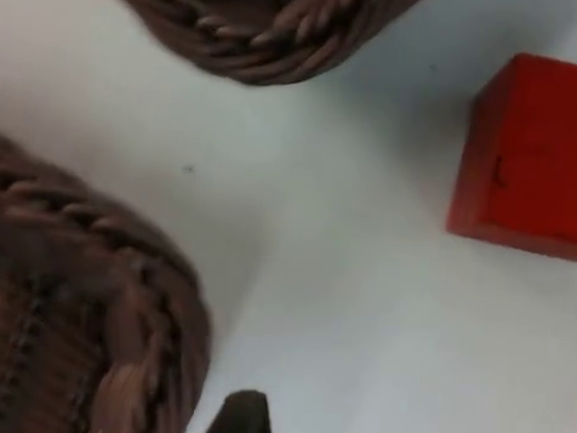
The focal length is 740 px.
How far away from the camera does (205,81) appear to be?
26.1cm

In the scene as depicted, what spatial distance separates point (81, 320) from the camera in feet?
0.788

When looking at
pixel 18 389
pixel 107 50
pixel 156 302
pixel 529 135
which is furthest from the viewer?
pixel 107 50

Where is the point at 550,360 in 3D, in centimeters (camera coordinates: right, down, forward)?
(8.9, 4.9, 24.9)

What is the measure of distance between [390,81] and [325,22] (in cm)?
7.4

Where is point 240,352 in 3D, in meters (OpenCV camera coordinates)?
(-0.016, 0.046, 0.251)

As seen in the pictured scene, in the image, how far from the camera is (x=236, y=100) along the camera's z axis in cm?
26.1

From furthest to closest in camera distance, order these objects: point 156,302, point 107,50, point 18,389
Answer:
point 107,50
point 18,389
point 156,302

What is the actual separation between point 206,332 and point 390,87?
11.8 centimetres

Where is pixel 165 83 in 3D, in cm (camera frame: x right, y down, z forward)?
(-4.3, -4.7, 26.2)

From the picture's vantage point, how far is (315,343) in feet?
0.823

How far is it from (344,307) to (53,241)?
100 mm

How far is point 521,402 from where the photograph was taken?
0.248 m

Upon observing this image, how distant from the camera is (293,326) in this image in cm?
25.2

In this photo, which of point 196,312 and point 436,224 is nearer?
point 196,312

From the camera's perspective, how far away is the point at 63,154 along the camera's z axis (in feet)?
0.851

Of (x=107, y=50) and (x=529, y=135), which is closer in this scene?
(x=529, y=135)

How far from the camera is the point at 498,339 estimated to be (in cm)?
25.0

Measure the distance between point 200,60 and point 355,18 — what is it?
4.2 cm

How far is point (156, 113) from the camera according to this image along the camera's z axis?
0.261m

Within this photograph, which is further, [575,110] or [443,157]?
[443,157]

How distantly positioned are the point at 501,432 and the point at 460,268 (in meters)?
0.057
